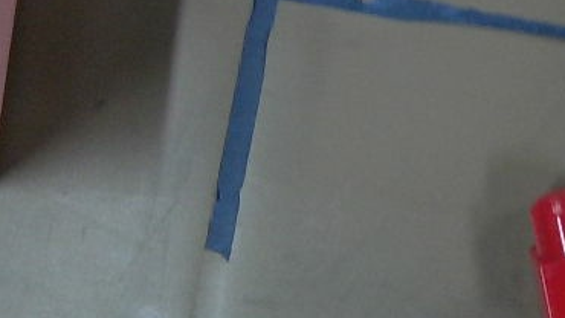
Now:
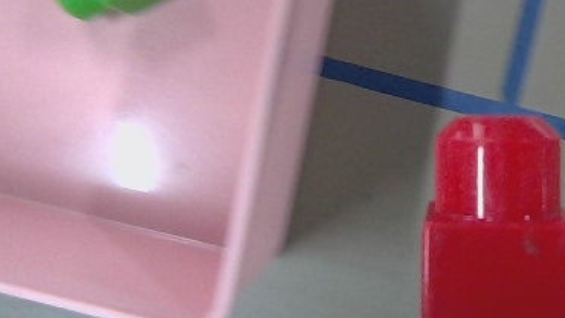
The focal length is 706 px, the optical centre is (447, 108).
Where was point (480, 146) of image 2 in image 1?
moved
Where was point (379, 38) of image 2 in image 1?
out of view
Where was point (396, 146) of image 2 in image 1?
[130, 35]
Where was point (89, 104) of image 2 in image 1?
out of view
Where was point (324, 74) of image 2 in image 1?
out of view
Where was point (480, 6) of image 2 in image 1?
out of view
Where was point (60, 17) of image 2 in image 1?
out of view
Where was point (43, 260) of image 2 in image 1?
out of view
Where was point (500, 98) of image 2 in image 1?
out of view
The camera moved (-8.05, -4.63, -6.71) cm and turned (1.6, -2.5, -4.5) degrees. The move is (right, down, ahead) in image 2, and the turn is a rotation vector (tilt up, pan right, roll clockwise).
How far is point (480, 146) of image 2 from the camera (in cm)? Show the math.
Match in image 1: it moved, so can't triangulate
Depth by eye ≈ 14.6 cm
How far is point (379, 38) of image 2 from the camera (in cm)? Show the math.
Match in image 1: out of view, so can't triangulate
Depth by eye ≈ 33.8 cm
